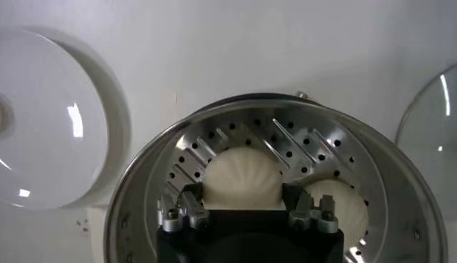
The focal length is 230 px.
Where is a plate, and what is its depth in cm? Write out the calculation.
Position in the image: (53, 120)
Endpoints: (54, 43), (54, 207)
Span in pixels = 207 − 43 = 164 px
True span ≈ 29.9 cm
Distance from the camera = focal length × true span / span in pixels = 230 × 29.9 / 164 = 41.9 cm
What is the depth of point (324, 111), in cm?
17.4
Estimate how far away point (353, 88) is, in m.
0.378
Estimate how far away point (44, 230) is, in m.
0.479
